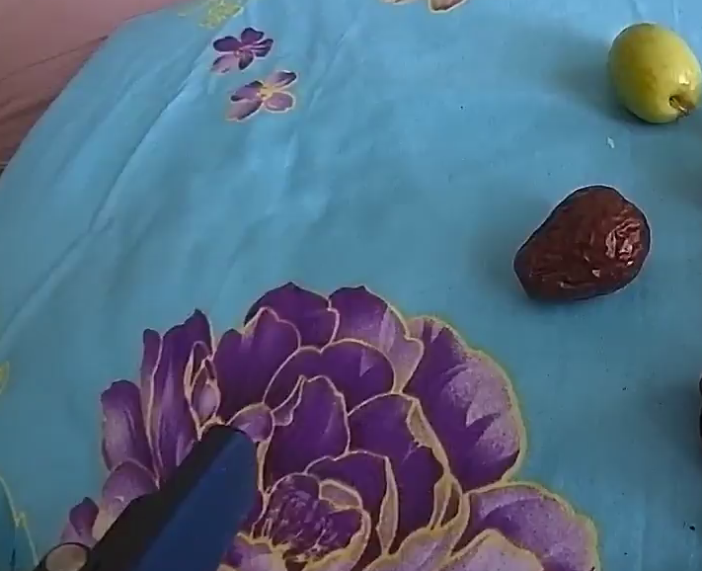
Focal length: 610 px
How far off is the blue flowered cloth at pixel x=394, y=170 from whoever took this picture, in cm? Looks like 25.1 cm.
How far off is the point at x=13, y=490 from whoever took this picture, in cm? Looks like 20.8 cm.
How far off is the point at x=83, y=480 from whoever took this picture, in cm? Looks like 20.3 cm.
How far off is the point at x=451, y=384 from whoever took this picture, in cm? Looks like 18.2 cm.
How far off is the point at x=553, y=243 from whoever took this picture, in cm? Looks like 18.0 cm.
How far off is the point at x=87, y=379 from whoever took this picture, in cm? Looks like 22.9 cm.
